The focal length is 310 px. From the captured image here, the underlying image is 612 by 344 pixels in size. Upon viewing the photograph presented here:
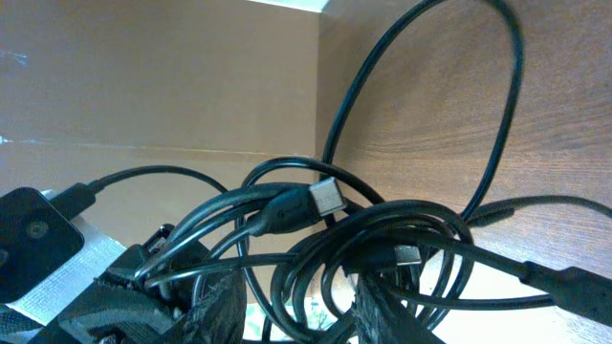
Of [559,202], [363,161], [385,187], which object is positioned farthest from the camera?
[363,161]

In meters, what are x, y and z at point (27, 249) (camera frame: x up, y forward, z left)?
(-0.040, 0.155, 0.139)

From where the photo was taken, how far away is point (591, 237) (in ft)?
0.80

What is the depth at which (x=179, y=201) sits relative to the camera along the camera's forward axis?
0.74 m

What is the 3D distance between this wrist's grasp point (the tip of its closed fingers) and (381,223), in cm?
4.6

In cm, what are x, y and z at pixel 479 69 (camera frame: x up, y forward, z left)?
(11.6, 35.0, -20.0)

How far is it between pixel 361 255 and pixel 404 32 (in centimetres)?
46.2

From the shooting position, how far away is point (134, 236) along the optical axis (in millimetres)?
708

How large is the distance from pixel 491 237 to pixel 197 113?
2.184 ft

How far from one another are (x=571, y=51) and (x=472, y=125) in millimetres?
112

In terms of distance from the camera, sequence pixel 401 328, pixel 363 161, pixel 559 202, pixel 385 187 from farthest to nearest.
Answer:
pixel 363 161, pixel 385 187, pixel 559 202, pixel 401 328

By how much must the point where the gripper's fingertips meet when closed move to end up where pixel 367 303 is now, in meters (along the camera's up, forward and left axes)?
(0.002, -0.018, -0.016)

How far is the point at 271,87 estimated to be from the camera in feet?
2.68

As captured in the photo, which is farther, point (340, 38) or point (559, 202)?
point (340, 38)

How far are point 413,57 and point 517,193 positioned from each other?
0.846ft

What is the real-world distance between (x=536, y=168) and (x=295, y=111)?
62.0 centimetres

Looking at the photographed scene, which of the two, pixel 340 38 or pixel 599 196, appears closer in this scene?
pixel 599 196

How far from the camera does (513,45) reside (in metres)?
0.31

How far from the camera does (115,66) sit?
0.70m

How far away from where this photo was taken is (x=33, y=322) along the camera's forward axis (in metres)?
0.18

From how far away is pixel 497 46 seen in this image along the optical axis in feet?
1.07

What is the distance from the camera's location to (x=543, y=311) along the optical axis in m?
0.28

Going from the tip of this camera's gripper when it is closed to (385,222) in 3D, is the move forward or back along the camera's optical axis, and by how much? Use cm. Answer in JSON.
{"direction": "forward", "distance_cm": 3.0}

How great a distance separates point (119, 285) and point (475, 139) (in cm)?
36.1

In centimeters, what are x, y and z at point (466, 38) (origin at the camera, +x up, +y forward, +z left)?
(15.9, 37.0, -19.6)

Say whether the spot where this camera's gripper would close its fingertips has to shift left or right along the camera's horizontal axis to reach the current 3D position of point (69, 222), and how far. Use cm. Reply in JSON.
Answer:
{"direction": "left", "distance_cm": 12.9}
